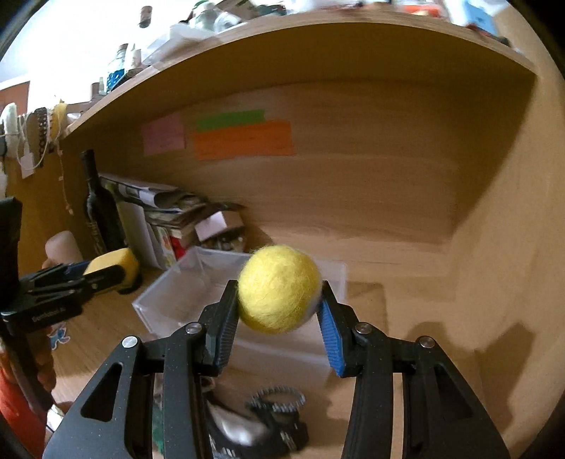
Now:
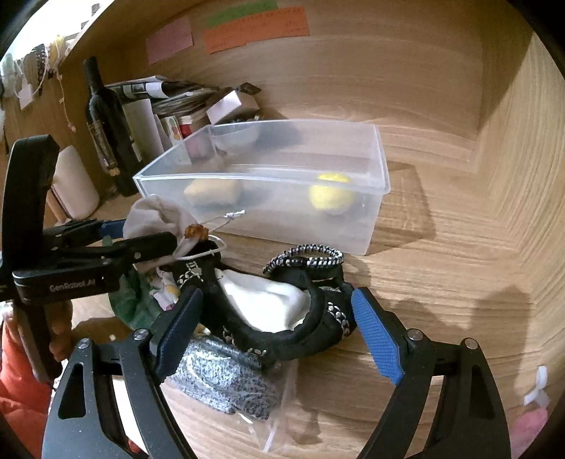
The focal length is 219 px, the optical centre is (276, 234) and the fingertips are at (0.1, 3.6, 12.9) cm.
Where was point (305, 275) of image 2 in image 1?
[270, 416]
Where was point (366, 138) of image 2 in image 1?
[335, 277]
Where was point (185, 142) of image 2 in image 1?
[177, 267]
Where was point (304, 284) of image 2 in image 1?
[269, 422]
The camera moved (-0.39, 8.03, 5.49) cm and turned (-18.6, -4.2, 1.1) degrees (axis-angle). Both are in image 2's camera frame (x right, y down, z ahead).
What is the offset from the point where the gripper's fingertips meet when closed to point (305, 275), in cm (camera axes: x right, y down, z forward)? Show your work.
Same point in image 1: (270, 416)
Lens distortion: too large to triangulate
Depth by eye ≈ 13.9 cm
Right of the camera = (x − centre x) × depth ÷ focal length = (305 − 276) × 13.9 ÷ 219 = 1.8 cm
Down from the camera = (y − centre y) × depth ÷ focal length = (275 − 234) × 13.9 ÷ 219 = 2.6 cm
Offset = (right, down, depth) − fingertips = (1.8, 2.6, 13.9) − (0.1, 3.6, 12.9) = (1.7, -1.0, 1.0) cm
Is that point where the fingertips would close? maybe
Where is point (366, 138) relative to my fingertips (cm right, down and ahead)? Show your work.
Same point in image 1: (335, 277)
Lens distortion: too large to triangulate
Depth by eye ≈ 24.3 cm
Right of the camera ≈ 11.5 cm
Down from the camera ≈ -12.3 cm
Offset = (right, down, depth) − fingertips = (11.5, -12.3, 24.3) − (0.1, 3.6, 12.9) = (11.4, -15.9, 11.4) cm
Is that point where the fingertips would close? no
